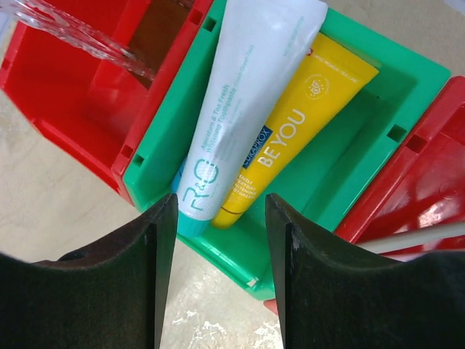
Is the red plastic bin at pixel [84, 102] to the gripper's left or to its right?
left

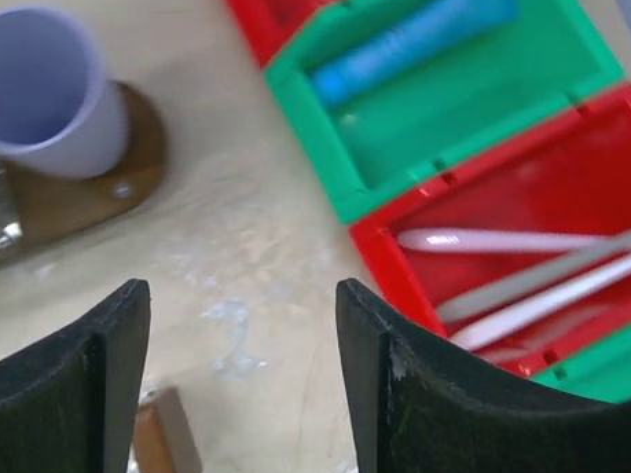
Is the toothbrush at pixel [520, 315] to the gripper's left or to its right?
right

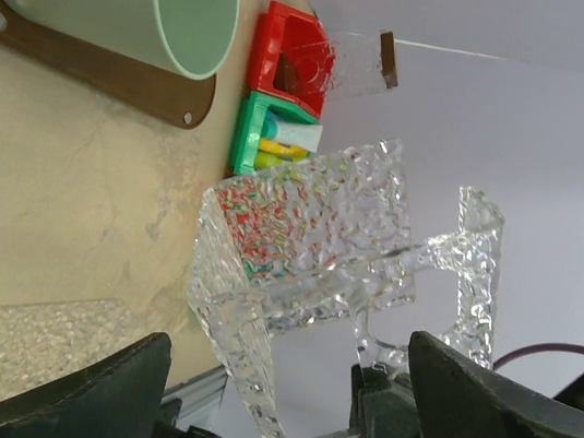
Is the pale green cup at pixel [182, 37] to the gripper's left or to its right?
left

